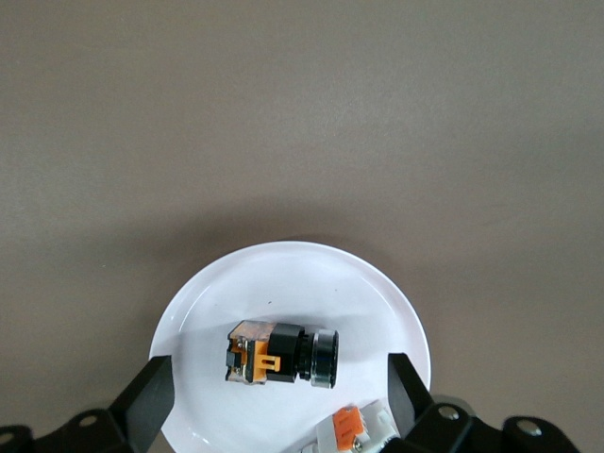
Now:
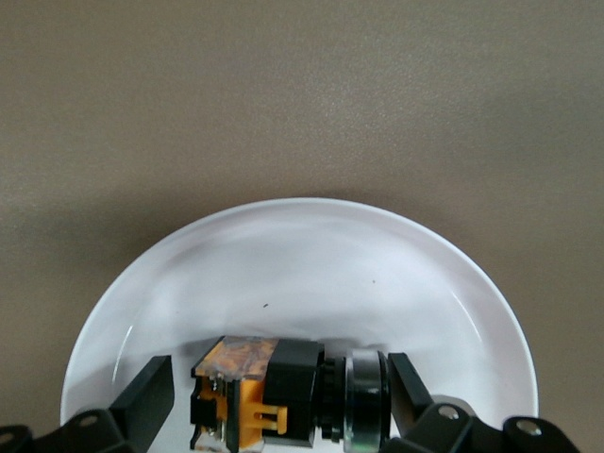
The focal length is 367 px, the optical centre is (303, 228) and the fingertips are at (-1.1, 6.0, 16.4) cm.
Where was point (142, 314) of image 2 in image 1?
[195, 305]
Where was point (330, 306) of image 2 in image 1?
[309, 303]
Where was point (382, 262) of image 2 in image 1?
[341, 278]
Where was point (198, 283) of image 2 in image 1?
[229, 288]
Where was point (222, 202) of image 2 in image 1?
[245, 239]
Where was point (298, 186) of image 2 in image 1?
[291, 231]
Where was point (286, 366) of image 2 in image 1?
[280, 336]
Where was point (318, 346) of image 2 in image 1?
[300, 328]
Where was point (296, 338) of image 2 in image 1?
[287, 322]
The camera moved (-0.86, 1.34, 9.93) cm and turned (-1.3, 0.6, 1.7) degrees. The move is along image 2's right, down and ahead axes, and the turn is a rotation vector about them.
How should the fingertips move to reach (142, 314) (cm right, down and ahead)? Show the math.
Same point in image 1: (195, 305)
Lens distortion: small
Corrected for the turn = (195, 305) rotated by (1.3, -0.6, -1.7) degrees = (194, 300)
Disparity in x = 194 - 142 = 52 px
Pixels from centre = 194 - 303 = -109 px
Depth = (focal length × move right - pixels from centre × move ahead) / disparity = (367 × (-0.86) - (-109) × 9.93) / 52 = (-315.62 - (-1082.37)) / 52 = 766.75 / 52 = 14.7 cm
Right of the camera ≈ -6.6 cm
Down from the camera ≈ 3.5 cm
Offset = (right, down, depth) - fingertips = (-6.6, 3.5, 14.7) - (-1.1, 6.0, 16.4) = (-5.5, -2.5, -1.7) cm
Is that point where the fingertips would close? no
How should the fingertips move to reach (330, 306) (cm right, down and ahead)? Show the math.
Same point in image 1: (309, 303)
Lens distortion: small
Corrected for the turn = (309, 303) rotated by (1.3, -0.6, -1.7) degrees = (307, 294)
Disparity in x = 307 - 330 = -23 px
Pixels from centre = 307 - 303 = 4 px
Depth = (focal length × move right - pixels from centre × move ahead) / disparity = (367 × (-0.86) - 4 × 9.93) / (-23) = (-315.62 - 39.72) / (-23) = -355.34 / (-23) = 15.4 cm
Right of the camera = (x - centre x) × depth / focal length = (330 - 303) × 15.4 / 367 = 1.1 cm
Down from the camera = (y - centre y) × depth / focal length = (306 - 228) × 15.4 / 367 = 3.3 cm
Offset = (right, down, depth) - fingertips = (1.1, 3.3, 15.4) - (-1.1, 6.0, 16.4) = (2.2, -2.7, -1.0) cm
Is that point where the fingertips would close? no
